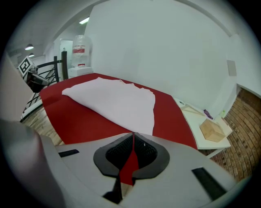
**i need the depth for the point at x=119, y=118
In centimetres, please.**
~23.4 centimetres

**i need the depth for the garment seen at x=118, y=104
In centimetres, please.**
~30.6 centimetres

**i need the depth for the point at x=134, y=92
In centimetres, please.**
~46.6 centimetres

